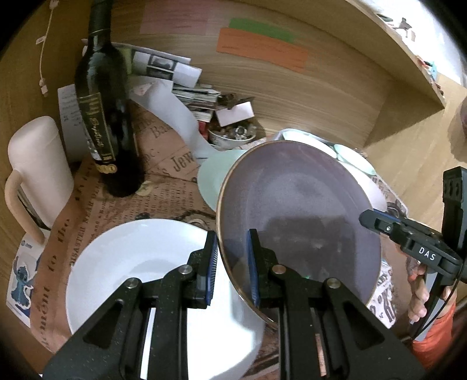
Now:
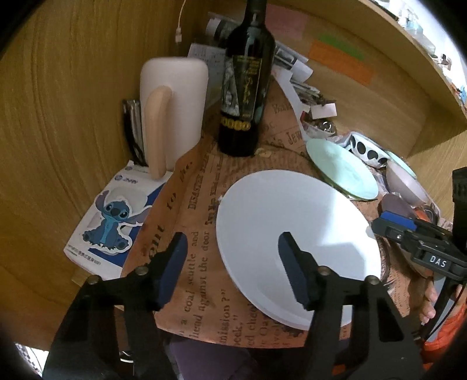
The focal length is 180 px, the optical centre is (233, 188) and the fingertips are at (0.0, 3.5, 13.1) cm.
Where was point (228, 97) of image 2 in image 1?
[87, 142]
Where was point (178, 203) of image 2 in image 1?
[60, 263]
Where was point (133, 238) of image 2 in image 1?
[30, 298]
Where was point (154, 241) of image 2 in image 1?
[44, 299]
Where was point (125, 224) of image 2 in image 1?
[26, 286]
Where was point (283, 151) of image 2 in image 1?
[169, 181]
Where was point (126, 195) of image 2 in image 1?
[26, 261]
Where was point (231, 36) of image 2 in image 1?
[76, 73]
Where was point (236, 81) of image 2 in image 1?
[86, 125]
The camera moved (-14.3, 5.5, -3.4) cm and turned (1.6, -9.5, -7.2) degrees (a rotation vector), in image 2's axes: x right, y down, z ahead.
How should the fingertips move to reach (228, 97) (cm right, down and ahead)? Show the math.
In image 1: (87, 142)
Lens distortion: too large to triangulate
Depth by eye ≈ 23.5 cm
Right of the camera ≈ -0.7 cm
Down from the camera ≈ -13.2 cm
From the fingertips = (right, down, depth) - fingertips = (-0.7, -13.2, 23.5) - (0.0, 3.5, 13.1) = (-0.7, -16.7, 10.4) cm
Between the fingers? no
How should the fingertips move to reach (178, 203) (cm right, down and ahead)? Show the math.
In image 1: (60, 263)
Lens distortion: too large to triangulate
Depth by eye ≈ 19.5 cm
Right of the camera ≈ -6.2 cm
Down from the camera ≈ 1.7 cm
From the fingertips = (right, down, depth) - fingertips = (-6.2, 1.7, 19.5) - (0.0, 3.5, 13.1) = (-6.2, -1.8, 6.4) cm
Between the fingers? no
